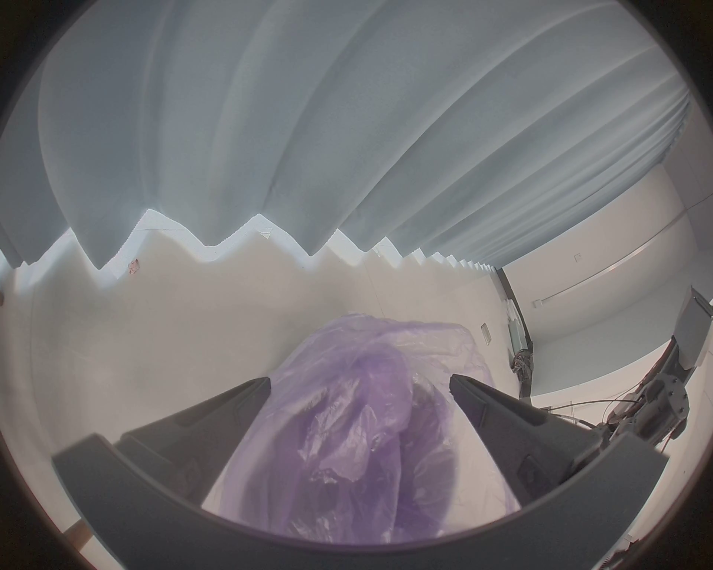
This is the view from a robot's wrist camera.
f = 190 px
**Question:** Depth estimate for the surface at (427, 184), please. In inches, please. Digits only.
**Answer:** 13.9

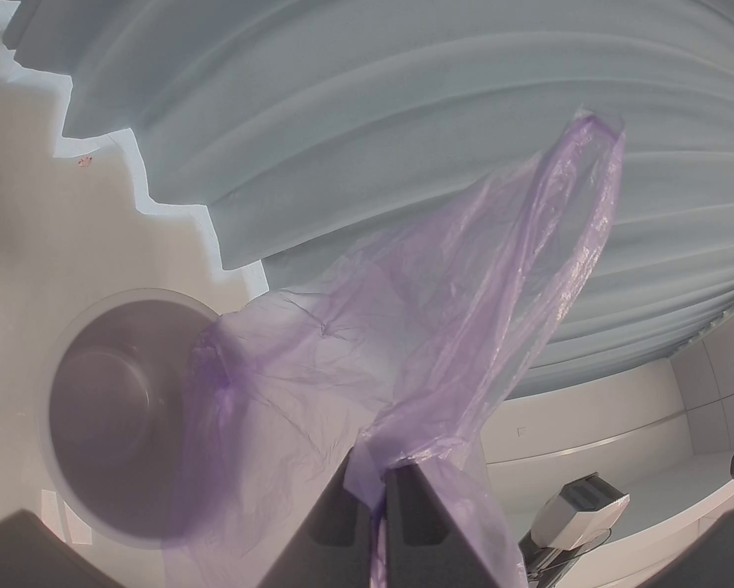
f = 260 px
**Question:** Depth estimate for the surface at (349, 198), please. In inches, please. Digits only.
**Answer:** 16.9

